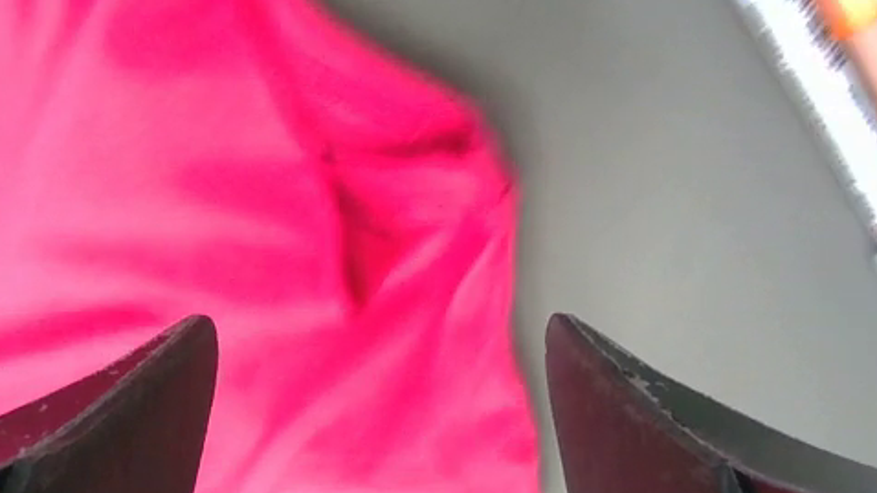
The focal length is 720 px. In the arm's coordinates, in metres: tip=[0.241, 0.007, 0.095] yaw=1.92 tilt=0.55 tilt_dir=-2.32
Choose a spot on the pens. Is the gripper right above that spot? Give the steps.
Pens: pixel (876, 59)
Where the gripper would land: (452, 200)
Error right in the picture ≈ 0.104 m
Error up in the picture ≈ 0.049 m
Picture right, in the arm's axes = (cos(yaw), sin(yaw)) = (cos(1.92), sin(1.92)) = (-0.342, 0.940)
Picture up, in the arm's axes = (-sin(yaw), cos(yaw)) = (-0.940, -0.342)
Move = error right × picture right + error up × picture up = 0.104 × (-0.342, 0.940) + 0.049 × (-0.940, -0.342) = (-0.082, 0.081) m
Goal = tip + move = (0.241, 0.007) + (-0.082, 0.081) = (0.159, 0.088) m
Length of the move = √((-0.082)² + 0.081²) = 0.115 m
Lined up (within 0.02 m)? 0.115 ≥ 0.02, so no
